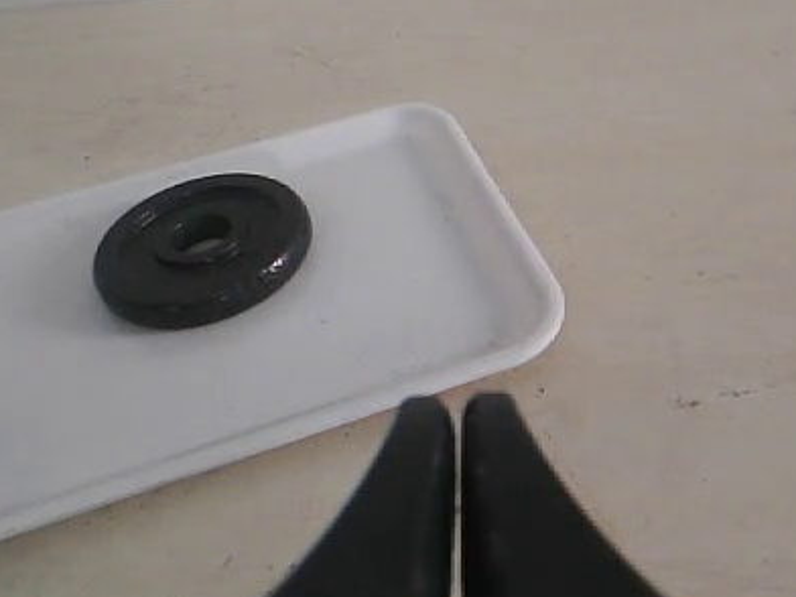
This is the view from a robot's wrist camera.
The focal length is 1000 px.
The tray at pixel <427, 340> sideways from the fingers: how far?
Answer: left: 0.01m
Estimate the camera's range to the black plate at pixel <202, 248>.
a) 0.93m
b) 0.44m
Answer: b
Which way is the black plate at pixel <202, 248> from the gripper, left or right?
a) right
b) left
Answer: b
